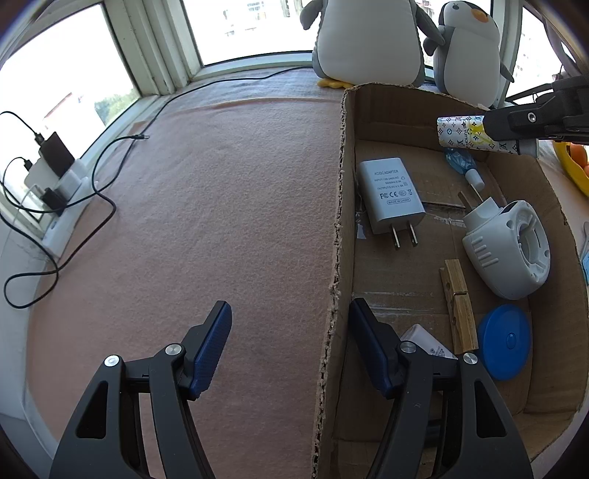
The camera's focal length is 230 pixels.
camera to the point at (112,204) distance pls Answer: 20.6 cm, roughly.
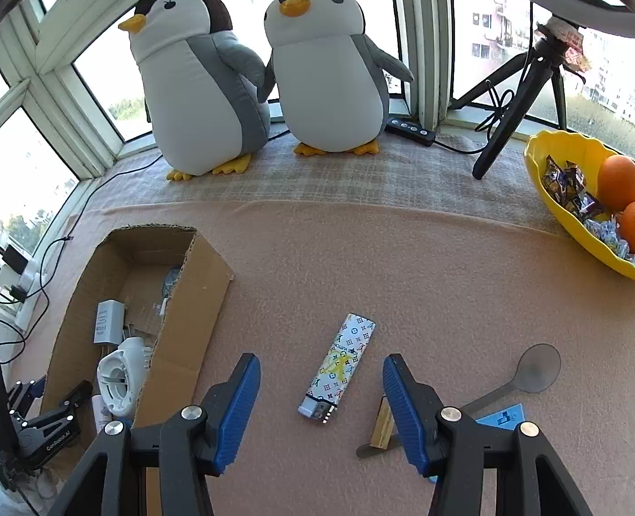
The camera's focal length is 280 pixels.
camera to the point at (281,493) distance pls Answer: 14.3 cm, roughly.
